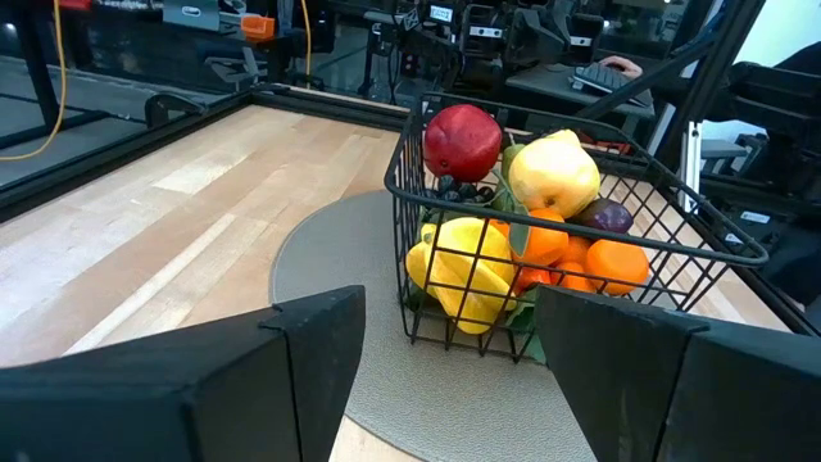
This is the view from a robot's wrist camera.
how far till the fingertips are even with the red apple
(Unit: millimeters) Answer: 351
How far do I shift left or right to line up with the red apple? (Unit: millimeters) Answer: right: 40
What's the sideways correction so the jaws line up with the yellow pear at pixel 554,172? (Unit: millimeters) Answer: right: 107
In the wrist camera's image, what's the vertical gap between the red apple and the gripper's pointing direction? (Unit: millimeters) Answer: up: 6
